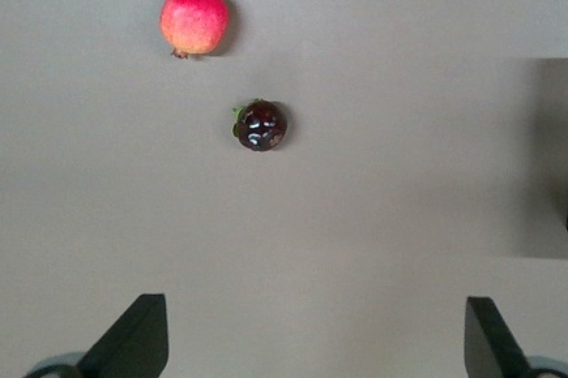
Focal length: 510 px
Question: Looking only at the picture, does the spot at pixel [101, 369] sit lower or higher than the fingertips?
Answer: lower

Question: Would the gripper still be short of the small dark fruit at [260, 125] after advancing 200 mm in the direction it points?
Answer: yes

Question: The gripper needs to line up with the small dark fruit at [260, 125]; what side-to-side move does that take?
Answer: left 9 cm

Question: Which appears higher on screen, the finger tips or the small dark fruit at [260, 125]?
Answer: the small dark fruit at [260, 125]

